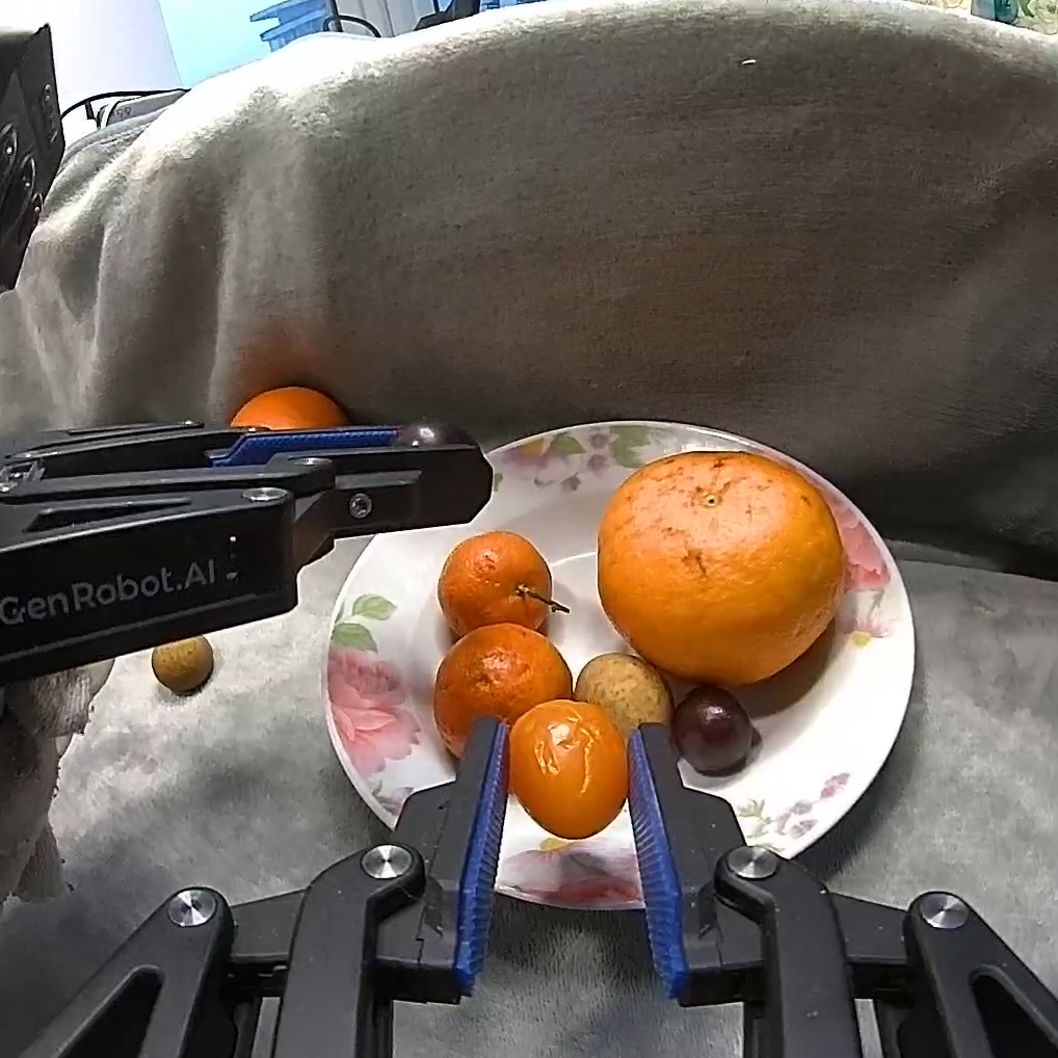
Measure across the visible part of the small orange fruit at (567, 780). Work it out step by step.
Real span ≈ 2.8 cm
Edges: (567, 699), (567, 841)
Span in the image = 841 - 699 = 142 px
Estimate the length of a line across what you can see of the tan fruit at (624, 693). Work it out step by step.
Real span ≈ 2.6 cm
Edges: (589, 661), (659, 724)
Span in the image = √((659 - 589)² + (724 - 661)²) = 94 px
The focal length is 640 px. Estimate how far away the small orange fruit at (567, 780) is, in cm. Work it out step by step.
Depth = focal length · real span / span in the image = 640 · 2.8 / 142 = 12.6 cm
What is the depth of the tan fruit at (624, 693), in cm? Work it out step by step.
Depth = focal length · real span / span in the image = 640 · 2.6 / 94 = 17.7 cm
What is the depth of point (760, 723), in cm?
17.8
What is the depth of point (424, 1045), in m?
0.131
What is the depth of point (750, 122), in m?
0.139
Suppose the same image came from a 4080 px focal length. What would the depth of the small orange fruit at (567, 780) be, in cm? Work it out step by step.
Depth = focal length · real span / span in the image = 4080 · 2.8 / 142 = 80.5 cm
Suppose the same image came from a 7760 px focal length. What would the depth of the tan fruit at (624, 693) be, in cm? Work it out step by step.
Depth = focal length · real span / span in the image = 7760 · 2.6 / 94 = 214.6 cm
